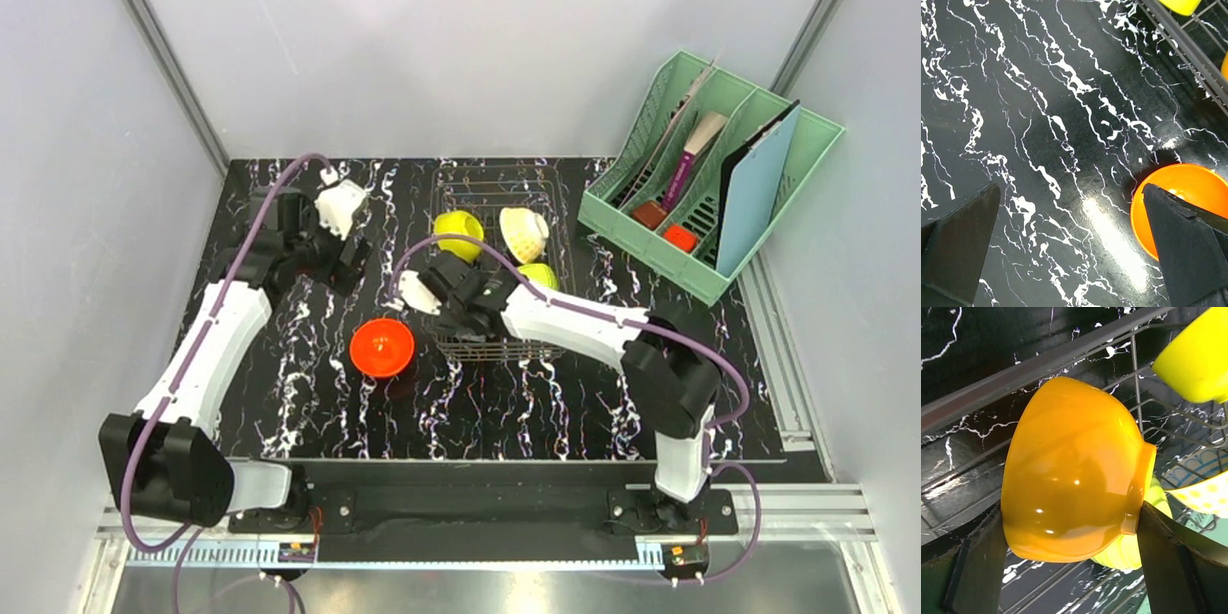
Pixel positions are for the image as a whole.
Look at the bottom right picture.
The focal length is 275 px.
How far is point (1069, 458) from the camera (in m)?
0.119
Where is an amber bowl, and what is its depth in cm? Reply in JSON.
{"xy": [1074, 467], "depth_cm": 11.9}
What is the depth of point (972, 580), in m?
0.087
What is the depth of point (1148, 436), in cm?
30.1
